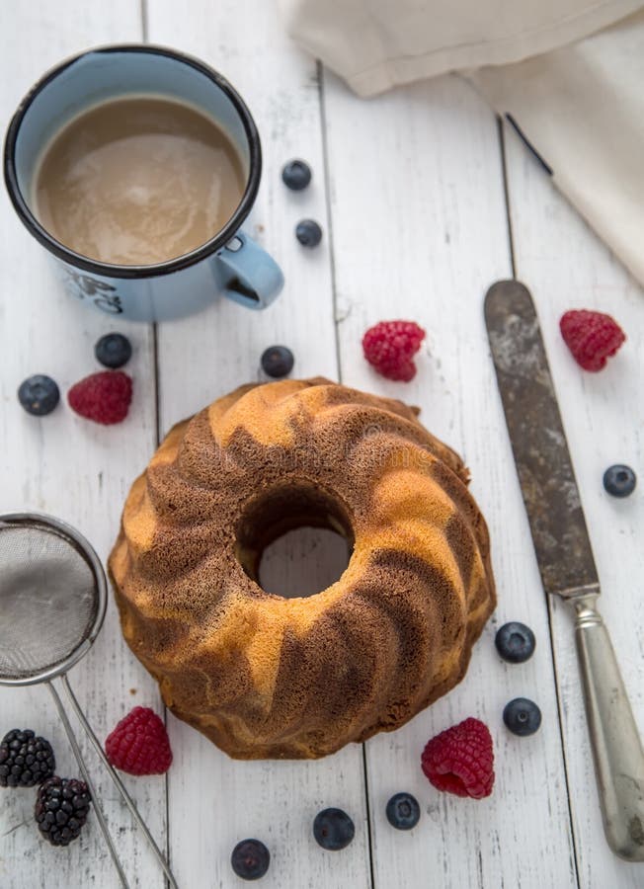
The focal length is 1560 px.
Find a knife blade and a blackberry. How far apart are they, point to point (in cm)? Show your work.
Knife blade: at (538, 444), depth ≈ 57.5 cm
Blackberry: at (61, 809), depth ≈ 54.5 cm
Offset across the image ≈ 21.3 cm
Depth offset = 57.5 - 54.5 = 3.0 cm
Distance = √(offset across the image² + depth offset²) = √(21.3² + 3.0²) = 21.5 cm
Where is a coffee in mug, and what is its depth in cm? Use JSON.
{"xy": [137, 181], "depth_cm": 53.8}
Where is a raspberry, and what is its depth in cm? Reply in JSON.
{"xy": [461, 760], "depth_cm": 54.6}
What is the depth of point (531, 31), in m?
0.574
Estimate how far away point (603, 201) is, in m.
0.586
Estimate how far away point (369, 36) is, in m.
0.580
